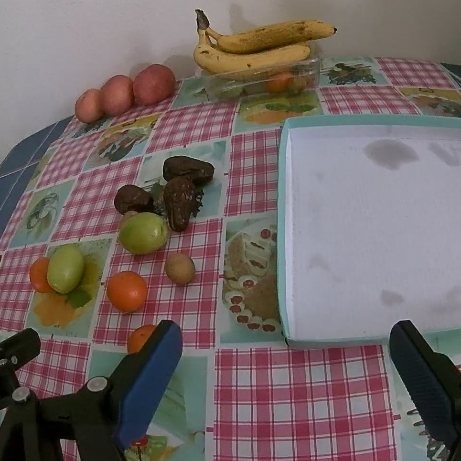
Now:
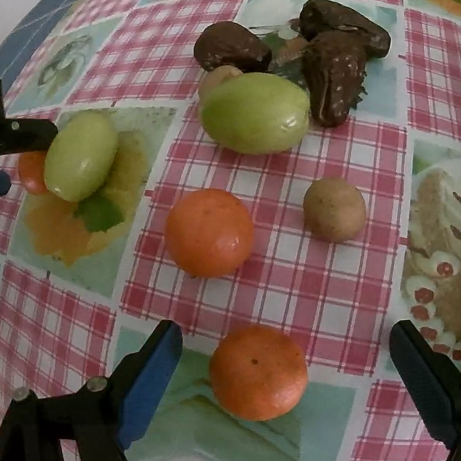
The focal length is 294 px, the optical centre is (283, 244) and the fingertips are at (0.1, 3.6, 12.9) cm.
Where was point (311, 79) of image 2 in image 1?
[167, 208]
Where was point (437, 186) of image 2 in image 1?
[240, 242]
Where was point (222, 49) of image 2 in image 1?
[127, 202]
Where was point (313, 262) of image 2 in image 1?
[177, 297]
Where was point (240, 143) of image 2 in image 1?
[136, 249]
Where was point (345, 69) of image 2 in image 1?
[180, 198]
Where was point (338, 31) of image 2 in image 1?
[178, 176]
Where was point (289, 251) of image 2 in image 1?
[166, 295]
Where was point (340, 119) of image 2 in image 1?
[183, 225]
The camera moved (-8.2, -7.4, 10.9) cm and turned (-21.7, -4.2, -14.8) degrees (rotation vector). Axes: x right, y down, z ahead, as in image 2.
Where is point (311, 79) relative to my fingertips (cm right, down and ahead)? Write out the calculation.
In image 1: (167, 208)
Lens distortion: too large to triangulate
Depth by eye ≈ 12.6 cm
Right of the camera ≈ 1.3 cm
Down from the camera ≈ -8.0 cm
From the fingertips = (right, down, depth) - fingertips = (1.3, -8.0, 12.6) - (0.1, 3.6, 12.9) = (1.2, -11.6, -0.3) cm
Between the fingers? no
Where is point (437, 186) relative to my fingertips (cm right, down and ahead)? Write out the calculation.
In image 1: (240, 242)
Lens distortion: too large to triangulate
Depth by eye ≈ 12.9 cm
Right of the camera ≈ 7.6 cm
Down from the camera ≈ -2.9 cm
From the fingertips = (right, down, depth) - fingertips = (7.6, -2.9, 12.9) - (0.1, 3.6, 12.9) = (7.5, -6.5, 0.0) cm
Between the fingers? no
